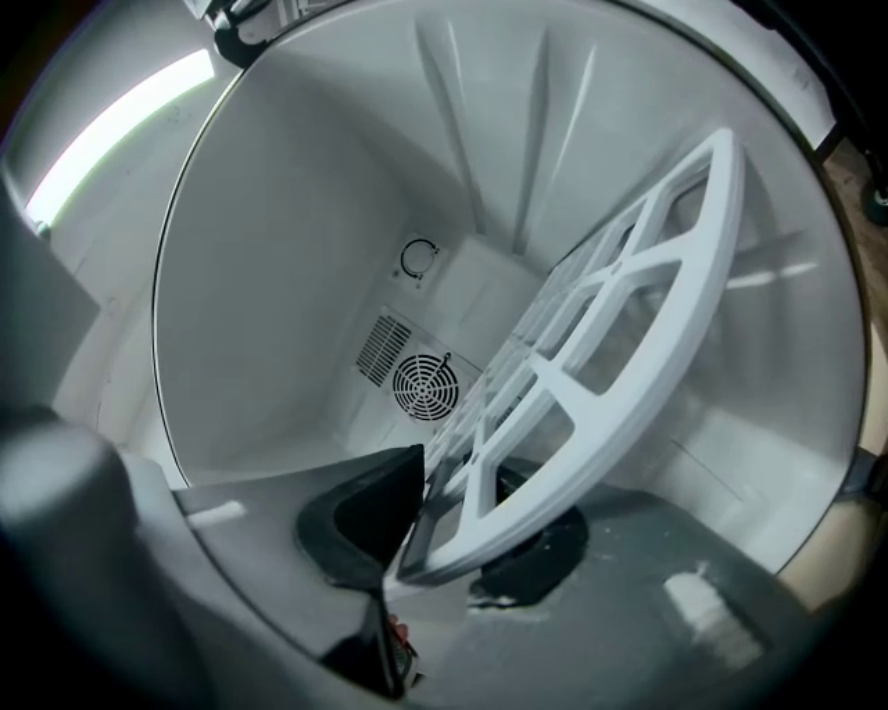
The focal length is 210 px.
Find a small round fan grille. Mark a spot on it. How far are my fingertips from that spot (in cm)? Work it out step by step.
Where the fingertips would meet: at (431, 447), depth ≈ 10.7 cm
Small round fan grille: at (423, 383), depth ≈ 23.3 cm
Ahead = object depth - fingertip depth = 23.3 - 10.7 = 12.6 cm
Right of the fingertips ≈ -1.6 cm
Down from the fingertips ≈ -1.4 cm
Distance = √(ahead² + right² + down²) = √(12.6² + (-1.6)² + (-1.4)²) = 12.8 cm
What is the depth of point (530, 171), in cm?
7.2
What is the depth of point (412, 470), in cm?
9.2
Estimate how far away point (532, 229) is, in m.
0.121
